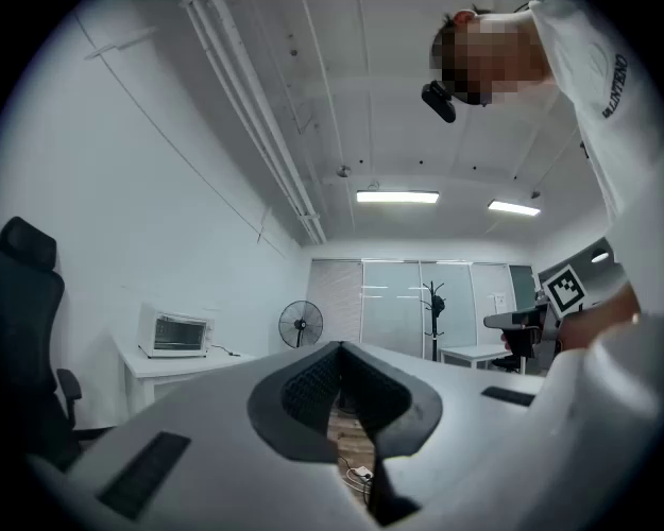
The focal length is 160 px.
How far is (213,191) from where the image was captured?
1293 mm

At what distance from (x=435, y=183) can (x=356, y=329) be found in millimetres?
3054

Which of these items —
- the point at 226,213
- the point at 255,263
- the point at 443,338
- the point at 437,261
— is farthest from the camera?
the point at 437,261

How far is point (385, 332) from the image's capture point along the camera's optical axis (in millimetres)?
2568

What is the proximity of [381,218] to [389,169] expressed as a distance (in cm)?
107.1

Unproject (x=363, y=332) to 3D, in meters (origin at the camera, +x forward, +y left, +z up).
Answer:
(2.636, -0.549, -1.177)

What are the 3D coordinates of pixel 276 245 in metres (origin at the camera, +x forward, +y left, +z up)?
(2.515, 0.893, 0.318)

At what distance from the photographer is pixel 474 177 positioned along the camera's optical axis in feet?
7.131

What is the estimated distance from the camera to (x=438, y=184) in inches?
97.54

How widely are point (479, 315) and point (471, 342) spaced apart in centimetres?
52.8

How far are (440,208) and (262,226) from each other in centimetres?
352.6

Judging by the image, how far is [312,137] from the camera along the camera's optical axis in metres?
2.201

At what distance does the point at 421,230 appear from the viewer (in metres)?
3.114

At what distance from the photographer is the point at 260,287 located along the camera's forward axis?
2.127 m

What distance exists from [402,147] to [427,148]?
0.435 m

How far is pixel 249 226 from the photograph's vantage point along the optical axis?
1.870 meters

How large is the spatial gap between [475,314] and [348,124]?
154.06 inches

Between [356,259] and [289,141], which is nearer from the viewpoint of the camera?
[289,141]

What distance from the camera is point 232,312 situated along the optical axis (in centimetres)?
160.9

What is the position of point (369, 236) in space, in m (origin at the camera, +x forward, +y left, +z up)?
(3.279, -0.779, 0.615)

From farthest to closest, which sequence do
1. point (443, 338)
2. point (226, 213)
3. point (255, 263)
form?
point (443, 338) → point (255, 263) → point (226, 213)

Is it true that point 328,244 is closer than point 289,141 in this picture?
No

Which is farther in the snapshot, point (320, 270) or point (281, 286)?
point (320, 270)
